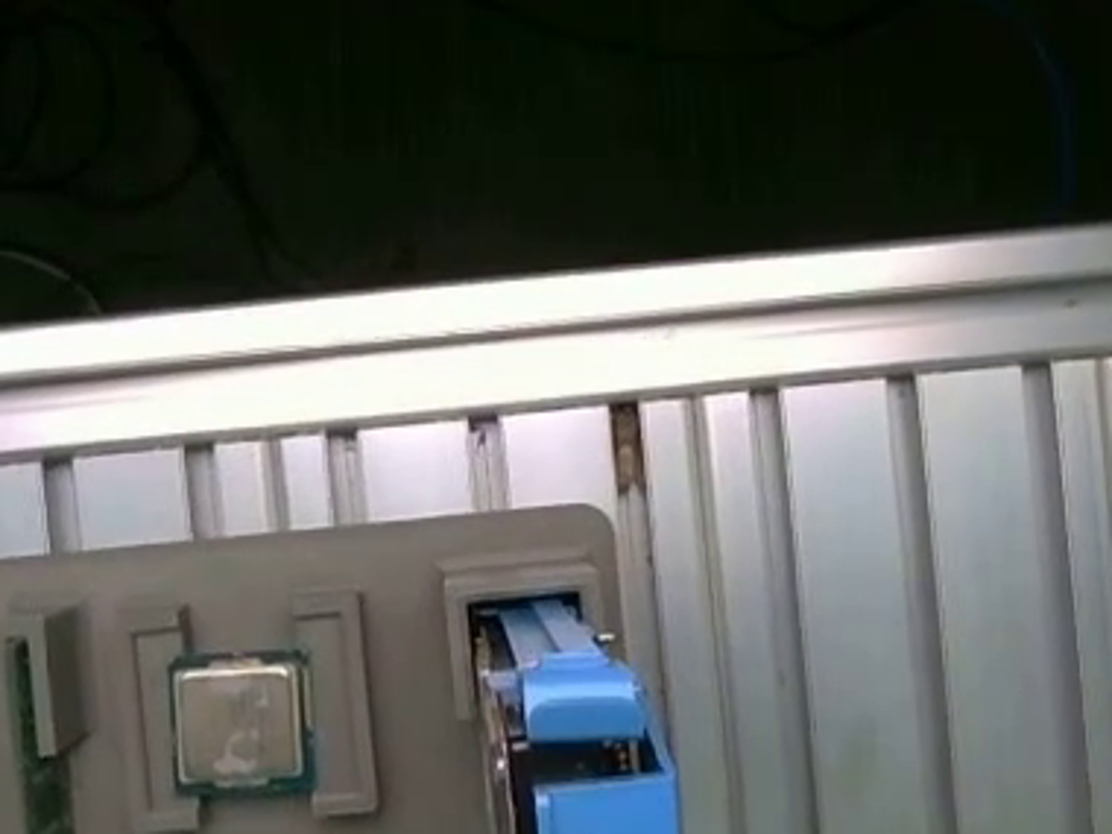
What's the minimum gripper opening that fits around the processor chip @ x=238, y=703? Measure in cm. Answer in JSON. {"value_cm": 3.3}
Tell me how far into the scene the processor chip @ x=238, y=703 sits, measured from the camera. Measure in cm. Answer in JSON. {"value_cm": 30.1}
